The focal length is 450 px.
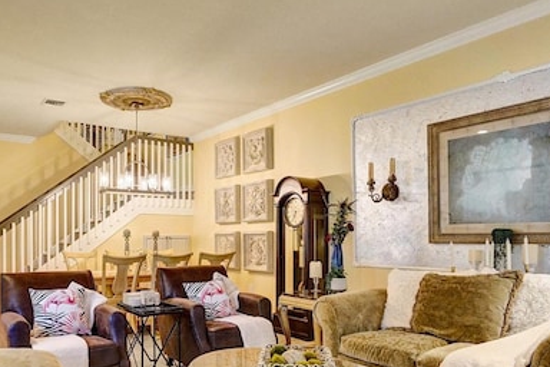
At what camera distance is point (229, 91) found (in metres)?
4.84

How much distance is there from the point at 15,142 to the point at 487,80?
6055mm

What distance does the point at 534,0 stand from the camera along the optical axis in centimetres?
347

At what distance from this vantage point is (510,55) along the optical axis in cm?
368

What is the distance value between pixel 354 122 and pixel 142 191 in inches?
129

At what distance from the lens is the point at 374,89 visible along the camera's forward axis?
4.49 m

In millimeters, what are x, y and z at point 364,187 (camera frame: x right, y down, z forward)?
(820, 53, 4479)

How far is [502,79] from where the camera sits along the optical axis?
12.1 feet

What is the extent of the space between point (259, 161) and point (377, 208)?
5.70 feet

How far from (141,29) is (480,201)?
2.86m

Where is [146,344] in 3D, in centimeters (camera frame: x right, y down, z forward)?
(-137, 172, 452)

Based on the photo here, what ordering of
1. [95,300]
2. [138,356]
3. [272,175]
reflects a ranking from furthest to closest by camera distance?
[272,175] > [138,356] > [95,300]

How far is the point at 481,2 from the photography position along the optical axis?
341cm

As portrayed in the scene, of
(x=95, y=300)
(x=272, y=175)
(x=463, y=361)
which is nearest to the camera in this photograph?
(x=463, y=361)

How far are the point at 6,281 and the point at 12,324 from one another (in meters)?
0.58

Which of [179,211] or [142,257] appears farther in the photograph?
[179,211]

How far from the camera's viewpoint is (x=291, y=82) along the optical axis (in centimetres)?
470

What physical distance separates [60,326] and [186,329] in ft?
3.11

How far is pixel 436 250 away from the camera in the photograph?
3.91 metres

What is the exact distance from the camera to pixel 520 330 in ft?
9.52

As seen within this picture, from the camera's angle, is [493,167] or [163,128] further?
[163,128]

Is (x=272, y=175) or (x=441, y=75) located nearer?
(x=441, y=75)

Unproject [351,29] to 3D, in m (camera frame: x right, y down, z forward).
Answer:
(0.54, -1.14, 3.66)
